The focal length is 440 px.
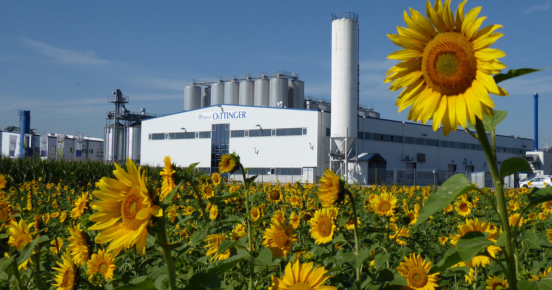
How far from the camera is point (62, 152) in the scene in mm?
59812

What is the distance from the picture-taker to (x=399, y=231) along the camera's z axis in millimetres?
3320

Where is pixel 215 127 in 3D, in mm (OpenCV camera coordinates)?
(-5358, -1557, 38344)

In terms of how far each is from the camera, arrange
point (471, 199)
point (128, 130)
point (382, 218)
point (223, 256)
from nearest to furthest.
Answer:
point (223, 256), point (382, 218), point (471, 199), point (128, 130)

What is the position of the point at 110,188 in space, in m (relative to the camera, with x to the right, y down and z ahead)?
(-0.50, 0.13, 1.31)

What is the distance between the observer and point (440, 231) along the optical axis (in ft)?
17.0

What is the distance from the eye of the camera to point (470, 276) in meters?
2.43

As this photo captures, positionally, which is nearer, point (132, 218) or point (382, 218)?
point (132, 218)

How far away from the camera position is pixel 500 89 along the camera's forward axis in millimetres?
1055

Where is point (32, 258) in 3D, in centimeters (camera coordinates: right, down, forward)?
(-135, 63, 241)

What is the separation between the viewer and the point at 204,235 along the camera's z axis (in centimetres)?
184

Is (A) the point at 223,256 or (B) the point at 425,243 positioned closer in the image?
(A) the point at 223,256

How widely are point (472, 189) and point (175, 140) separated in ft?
133

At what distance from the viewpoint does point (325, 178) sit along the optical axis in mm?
2379

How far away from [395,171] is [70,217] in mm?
32237

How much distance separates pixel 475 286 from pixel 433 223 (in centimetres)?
282

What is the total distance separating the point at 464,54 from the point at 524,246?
341 centimetres

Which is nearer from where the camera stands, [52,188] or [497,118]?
[497,118]

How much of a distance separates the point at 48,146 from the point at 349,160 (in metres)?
49.0

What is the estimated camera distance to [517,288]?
119 cm

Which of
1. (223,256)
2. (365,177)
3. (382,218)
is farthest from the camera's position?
(365,177)

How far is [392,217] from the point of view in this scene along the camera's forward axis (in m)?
3.75

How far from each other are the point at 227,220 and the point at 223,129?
35744 millimetres
